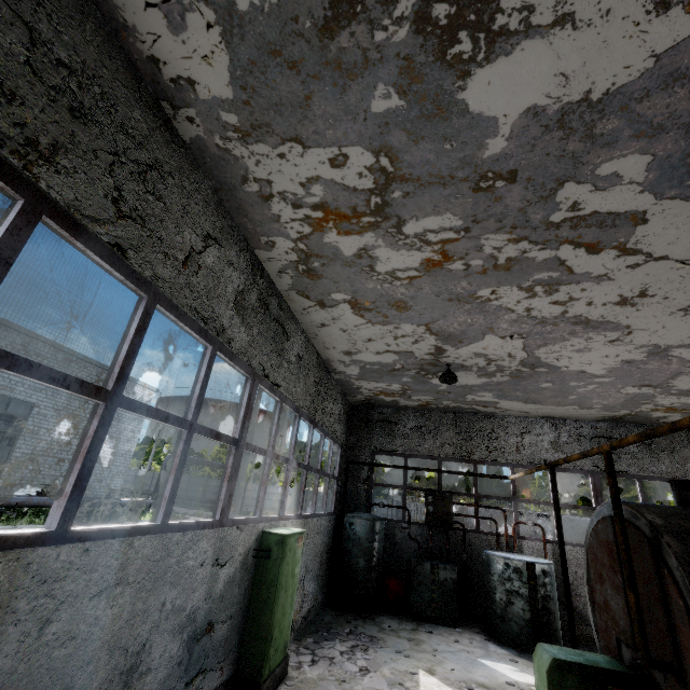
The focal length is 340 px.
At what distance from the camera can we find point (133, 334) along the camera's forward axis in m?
3.54

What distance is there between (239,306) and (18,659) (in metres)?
4.24

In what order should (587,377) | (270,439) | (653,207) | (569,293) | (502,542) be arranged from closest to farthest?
(653,207) < (569,293) < (270,439) < (587,377) < (502,542)

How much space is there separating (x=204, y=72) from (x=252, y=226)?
7.03 ft

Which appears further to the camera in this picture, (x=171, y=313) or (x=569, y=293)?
(x=569, y=293)

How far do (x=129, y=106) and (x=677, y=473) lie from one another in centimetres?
1733

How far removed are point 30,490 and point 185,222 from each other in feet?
101

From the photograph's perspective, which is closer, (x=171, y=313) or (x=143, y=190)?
(x=143, y=190)

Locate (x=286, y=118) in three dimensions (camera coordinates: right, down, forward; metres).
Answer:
(-0.64, -2.47, 3.76)

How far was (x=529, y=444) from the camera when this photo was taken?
514 inches

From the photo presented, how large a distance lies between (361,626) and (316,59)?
12354 mm

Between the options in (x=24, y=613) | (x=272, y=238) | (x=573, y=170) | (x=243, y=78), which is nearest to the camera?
(x=24, y=613)

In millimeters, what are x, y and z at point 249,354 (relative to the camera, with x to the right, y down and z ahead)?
(-1625, 156, 5875)

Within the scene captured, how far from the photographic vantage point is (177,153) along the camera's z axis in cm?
404

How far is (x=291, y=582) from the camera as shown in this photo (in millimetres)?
6828

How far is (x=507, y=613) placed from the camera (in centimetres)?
976

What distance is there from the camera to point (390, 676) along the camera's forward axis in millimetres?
7070

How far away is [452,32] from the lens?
2930 millimetres

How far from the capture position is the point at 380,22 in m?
2.92

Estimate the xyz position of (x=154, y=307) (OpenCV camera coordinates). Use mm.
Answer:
(-2104, -411, 3814)

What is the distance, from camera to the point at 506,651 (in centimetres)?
913

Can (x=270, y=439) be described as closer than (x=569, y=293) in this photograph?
No

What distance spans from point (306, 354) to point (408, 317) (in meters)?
2.84
